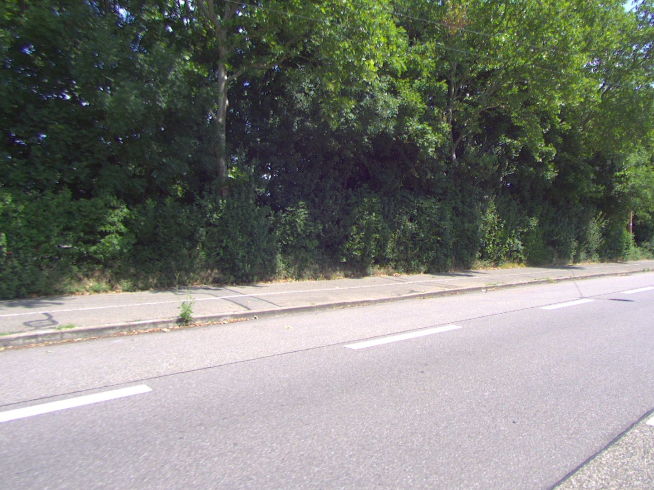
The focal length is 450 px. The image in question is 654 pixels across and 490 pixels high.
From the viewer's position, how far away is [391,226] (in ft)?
56.9

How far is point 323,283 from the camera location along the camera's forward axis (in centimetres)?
1369

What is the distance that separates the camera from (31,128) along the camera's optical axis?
1025 centimetres

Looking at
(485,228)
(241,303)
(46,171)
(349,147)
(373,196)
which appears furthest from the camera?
(485,228)

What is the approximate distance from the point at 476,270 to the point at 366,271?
6.54 meters

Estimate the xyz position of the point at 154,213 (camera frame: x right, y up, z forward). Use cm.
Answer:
(-449, 80, 1179)

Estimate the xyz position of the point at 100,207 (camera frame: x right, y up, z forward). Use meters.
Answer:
(-5.49, 0.87, 10.98)

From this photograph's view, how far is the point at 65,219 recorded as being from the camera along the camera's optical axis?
10.5 m

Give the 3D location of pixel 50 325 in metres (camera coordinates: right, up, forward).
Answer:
(-4.45, -1.24, 7.32)

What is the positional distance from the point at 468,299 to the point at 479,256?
9.90 m

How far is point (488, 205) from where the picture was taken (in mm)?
21628

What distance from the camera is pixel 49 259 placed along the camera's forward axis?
10.5m

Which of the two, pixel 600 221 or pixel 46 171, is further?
pixel 600 221

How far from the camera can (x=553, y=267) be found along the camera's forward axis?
76.4ft

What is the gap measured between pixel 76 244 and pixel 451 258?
47.6 ft

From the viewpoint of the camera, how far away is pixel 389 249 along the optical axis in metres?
17.0

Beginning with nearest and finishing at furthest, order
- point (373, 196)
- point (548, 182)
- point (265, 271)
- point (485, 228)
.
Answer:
point (265, 271) → point (373, 196) → point (485, 228) → point (548, 182)

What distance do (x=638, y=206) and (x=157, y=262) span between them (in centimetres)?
3445

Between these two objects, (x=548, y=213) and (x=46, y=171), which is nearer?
(x=46, y=171)

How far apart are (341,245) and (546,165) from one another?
1285 cm

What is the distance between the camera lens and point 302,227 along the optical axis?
47.0ft

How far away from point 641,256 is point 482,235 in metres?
23.2

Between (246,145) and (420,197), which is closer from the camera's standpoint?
(246,145)
